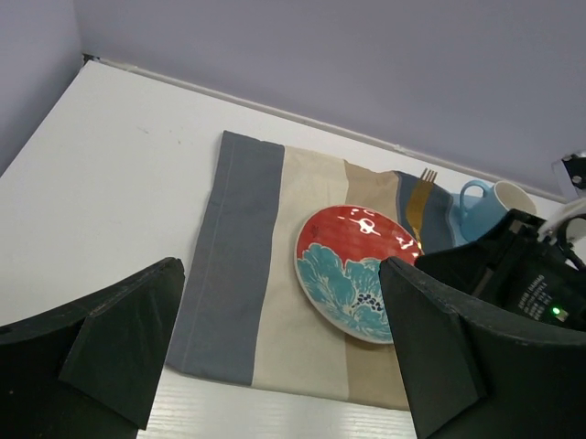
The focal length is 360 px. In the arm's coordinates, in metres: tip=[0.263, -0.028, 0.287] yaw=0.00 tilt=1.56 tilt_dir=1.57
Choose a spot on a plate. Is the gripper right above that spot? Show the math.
Plate: pixel (344, 241)
Spot straight below the gripper: (204, 405)
Offset right in the image ≈ 0.170 m
Offset up in the image ≈ 0.230 m
Image right, in the arm's axes = (cos(yaw), sin(yaw)) = (cos(0.00), sin(0.00)) = (1.000, 0.000)
Image up, in the arm's axes = (-sin(yaw), cos(yaw)) = (0.000, 1.000)
Move = offset right × image right + offset up × image up = 0.170 × (1.000, 0.000) + 0.230 × (0.000, 1.000) = (0.170, 0.230) m
Target = tip + move = (0.263, -0.028) + (0.170, 0.230) = (0.433, 0.202) m
Distance to move = √(0.170² + 0.230²) = 0.286 m
Lined up (within 0.02 m)? 0.286 ≥ 0.02, so no
